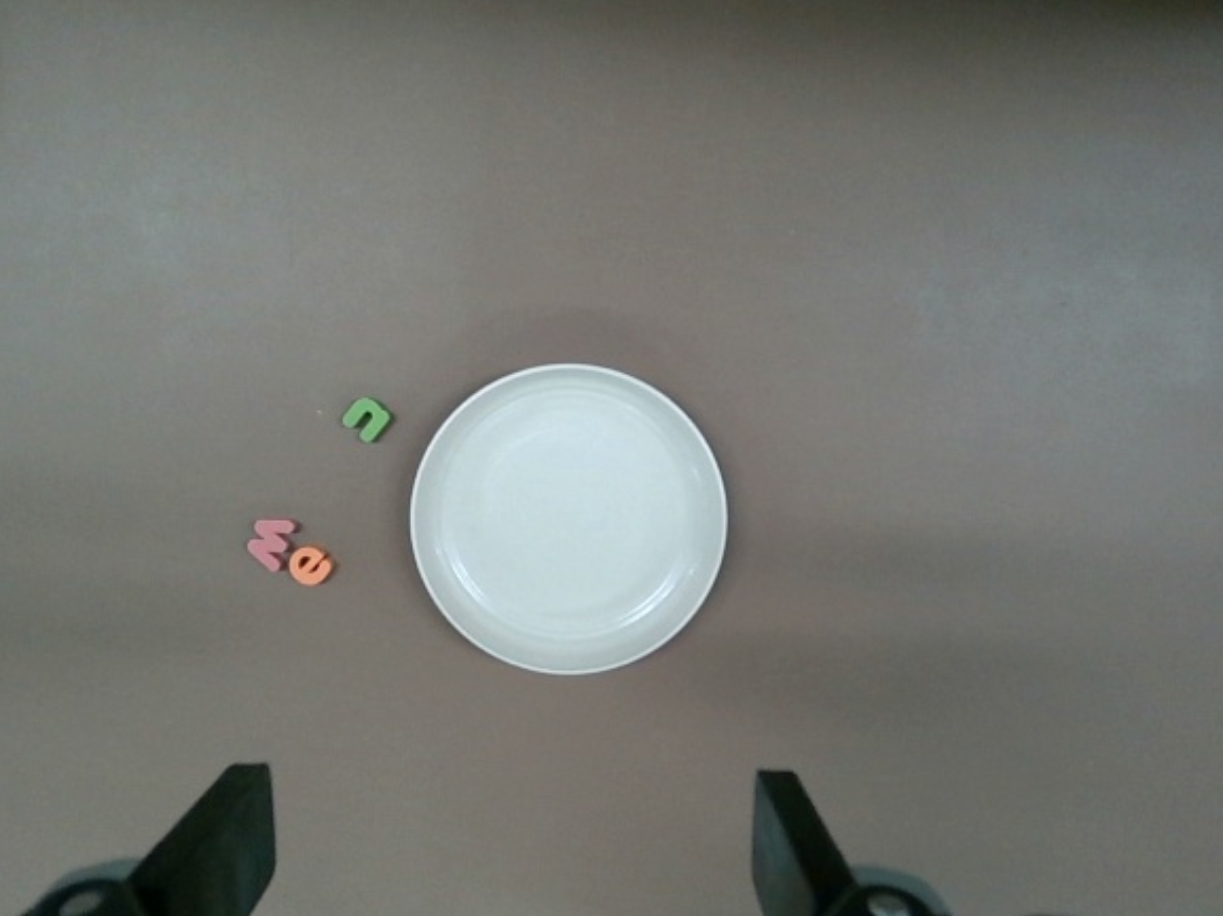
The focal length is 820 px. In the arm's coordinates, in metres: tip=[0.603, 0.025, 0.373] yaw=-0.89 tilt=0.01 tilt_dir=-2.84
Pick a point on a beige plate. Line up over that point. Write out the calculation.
Beige plate: at (570, 519)
Spot straight below the gripper: (555, 508)
Offset right in the picture ≈ 0.010 m
Offset up in the picture ≈ -0.007 m
Picture right, in the arm's axes = (cos(yaw), sin(yaw)) = (cos(-0.89), sin(-0.89)) = (0.629, -0.777)
Picture up, in the arm's axes = (-sin(yaw), cos(yaw)) = (0.777, 0.629)
Move = offset right · picture right + offset up · picture up = 0.010 · (0.629, -0.777) + (-0.007) · (0.777, 0.629) = (0.001, -0.012) m
Target = tip + move = (0.603, 0.025) + (0.001, -0.012) = (0.604, 0.013) m
Length of the move = √(0.001² + (-0.012)²) = 0.012 m
Lined up to begin with (within 0.02 m)? 0.012 < 0.02, so yes
